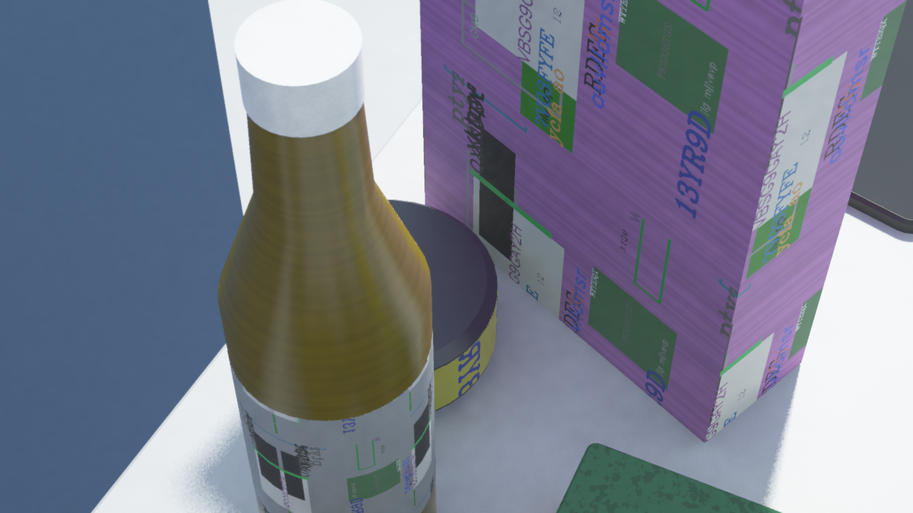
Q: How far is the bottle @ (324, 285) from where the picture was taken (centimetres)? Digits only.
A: 40.5
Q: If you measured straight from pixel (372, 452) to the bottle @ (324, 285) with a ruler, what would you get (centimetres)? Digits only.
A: 7.1
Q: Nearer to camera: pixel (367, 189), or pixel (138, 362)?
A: pixel (367, 189)
